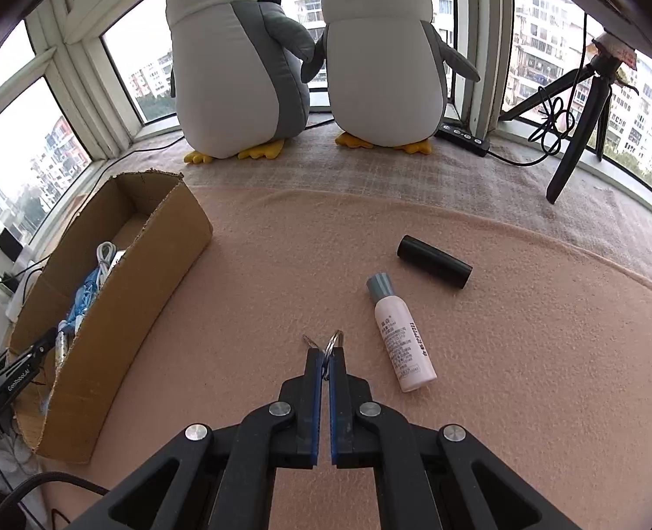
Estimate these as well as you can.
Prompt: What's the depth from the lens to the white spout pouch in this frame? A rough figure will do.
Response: No white spout pouch in view, so I can't say.

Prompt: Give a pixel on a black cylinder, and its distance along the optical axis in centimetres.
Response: (434, 265), 17 cm

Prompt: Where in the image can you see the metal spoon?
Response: I'd need a view that shows the metal spoon, and this one doesn't.

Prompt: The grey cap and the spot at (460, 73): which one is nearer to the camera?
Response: The grey cap.

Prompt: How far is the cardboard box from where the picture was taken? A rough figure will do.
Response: 14 cm.

